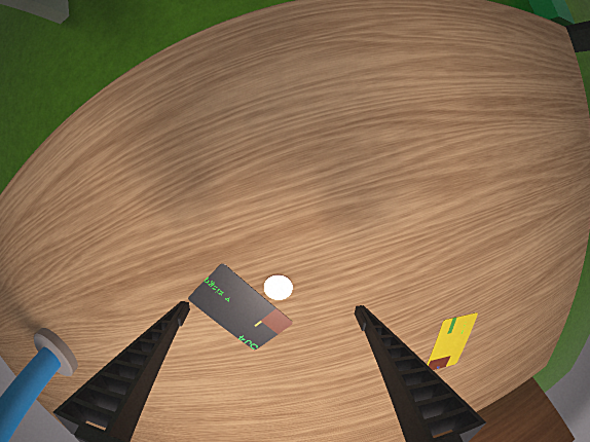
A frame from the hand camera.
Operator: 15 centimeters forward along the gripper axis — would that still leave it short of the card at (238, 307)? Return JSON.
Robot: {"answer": false}
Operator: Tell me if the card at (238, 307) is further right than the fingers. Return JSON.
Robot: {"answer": false}
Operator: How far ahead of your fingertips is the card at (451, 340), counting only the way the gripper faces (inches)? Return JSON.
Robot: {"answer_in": 2.2}
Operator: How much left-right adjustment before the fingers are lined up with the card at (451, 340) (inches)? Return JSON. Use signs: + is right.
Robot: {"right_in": 8.3}
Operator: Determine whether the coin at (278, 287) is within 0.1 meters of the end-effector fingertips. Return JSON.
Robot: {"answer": true}
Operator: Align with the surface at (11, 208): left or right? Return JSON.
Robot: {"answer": "left"}
